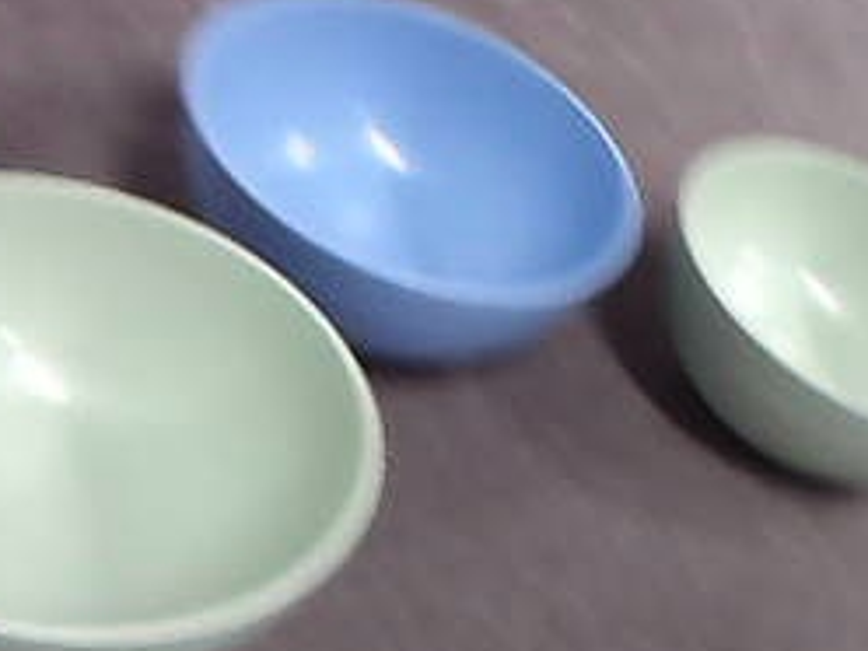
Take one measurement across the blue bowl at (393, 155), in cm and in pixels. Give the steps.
True span ≈ 13.5 cm
Edge pixels: (219, 9), (569, 309)
Apparent span = √((569 - 219)² + (309 - 9)²) = 461 px
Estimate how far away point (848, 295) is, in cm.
58.8
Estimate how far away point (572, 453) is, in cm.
48.8
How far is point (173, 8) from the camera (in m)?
0.552
